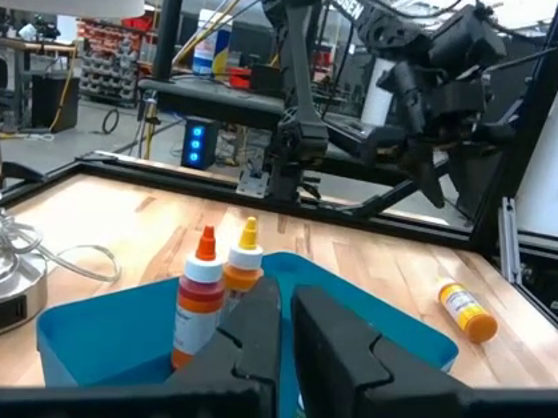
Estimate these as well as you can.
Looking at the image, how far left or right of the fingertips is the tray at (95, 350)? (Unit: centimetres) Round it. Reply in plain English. The left/right displacement of the tray at (95, 350) relative to the tool tip is 13 cm left.
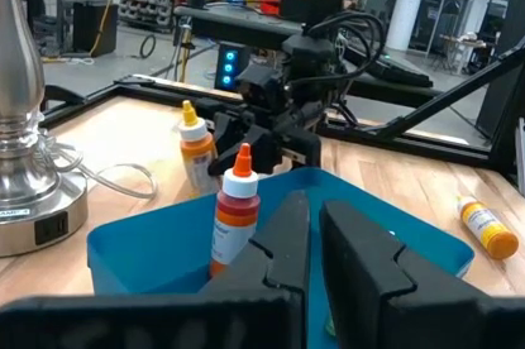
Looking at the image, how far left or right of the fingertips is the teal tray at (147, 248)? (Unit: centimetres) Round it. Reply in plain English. The left/right displacement of the teal tray at (147, 248) relative to the tool tip is 12 cm left.
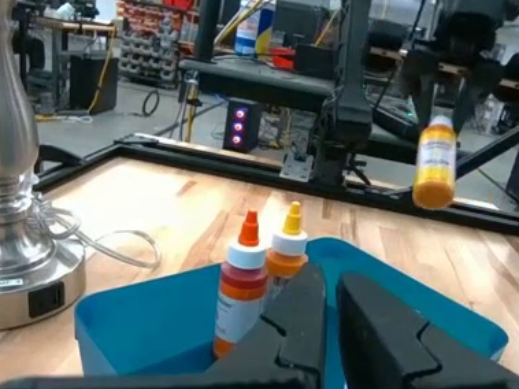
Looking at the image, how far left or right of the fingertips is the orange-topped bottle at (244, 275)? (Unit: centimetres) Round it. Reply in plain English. The left/right displacement of the orange-topped bottle at (244, 275) relative to the tool tip is 5 cm left.
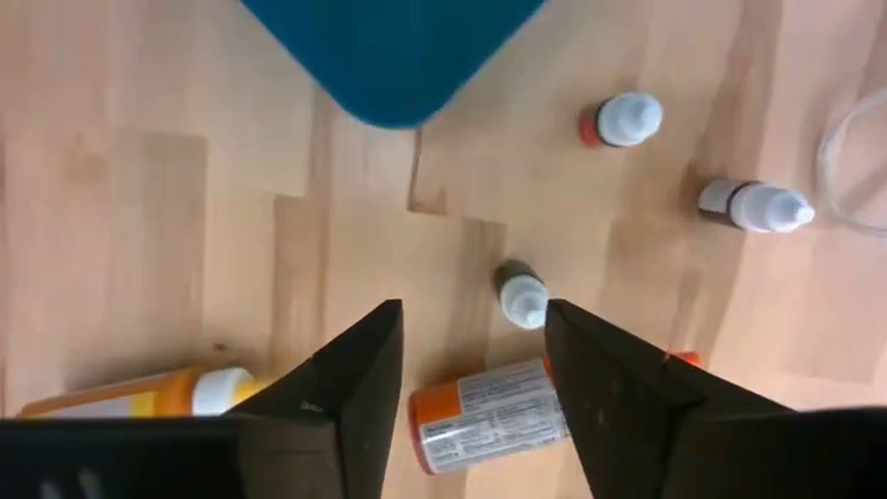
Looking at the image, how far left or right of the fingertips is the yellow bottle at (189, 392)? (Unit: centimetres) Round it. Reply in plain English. The left/right displacement of the yellow bottle at (189, 392) relative to the tool tip is 11 cm left.
